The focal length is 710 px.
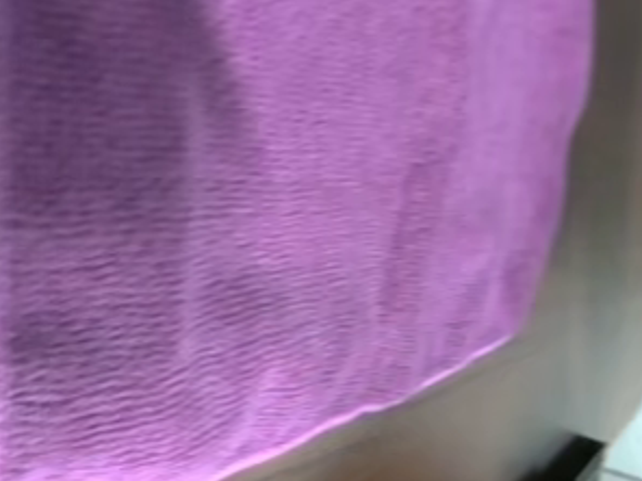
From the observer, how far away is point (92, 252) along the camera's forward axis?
12.0 centimetres

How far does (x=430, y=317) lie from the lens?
256 millimetres

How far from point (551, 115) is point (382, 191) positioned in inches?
5.39

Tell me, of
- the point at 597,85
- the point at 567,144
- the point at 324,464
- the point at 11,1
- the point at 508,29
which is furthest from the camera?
the point at 597,85

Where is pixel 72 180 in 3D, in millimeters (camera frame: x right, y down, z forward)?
(-41, -10, 115)

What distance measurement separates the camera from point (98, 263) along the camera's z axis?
121 millimetres

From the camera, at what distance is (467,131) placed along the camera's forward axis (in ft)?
0.829

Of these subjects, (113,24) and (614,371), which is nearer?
(113,24)

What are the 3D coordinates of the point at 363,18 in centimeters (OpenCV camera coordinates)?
(1.0, -5.6, 18.3)

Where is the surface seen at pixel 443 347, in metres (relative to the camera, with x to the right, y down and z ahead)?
(0.046, 0.041, 0.272)

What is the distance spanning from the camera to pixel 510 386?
1.247 feet

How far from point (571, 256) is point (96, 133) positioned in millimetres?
361

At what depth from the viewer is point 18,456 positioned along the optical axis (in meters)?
0.107

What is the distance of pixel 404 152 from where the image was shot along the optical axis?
214 millimetres

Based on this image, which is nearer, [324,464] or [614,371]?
[324,464]

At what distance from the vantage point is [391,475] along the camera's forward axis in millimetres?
271

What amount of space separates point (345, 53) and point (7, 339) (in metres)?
0.113

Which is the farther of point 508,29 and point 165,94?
point 508,29

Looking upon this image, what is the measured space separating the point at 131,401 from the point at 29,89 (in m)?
0.057

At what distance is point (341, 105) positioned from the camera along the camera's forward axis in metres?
0.184

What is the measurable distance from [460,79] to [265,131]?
9.7cm

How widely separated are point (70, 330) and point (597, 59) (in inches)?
13.32

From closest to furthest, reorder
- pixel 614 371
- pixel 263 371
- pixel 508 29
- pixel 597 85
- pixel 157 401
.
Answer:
pixel 157 401, pixel 263 371, pixel 508 29, pixel 597 85, pixel 614 371
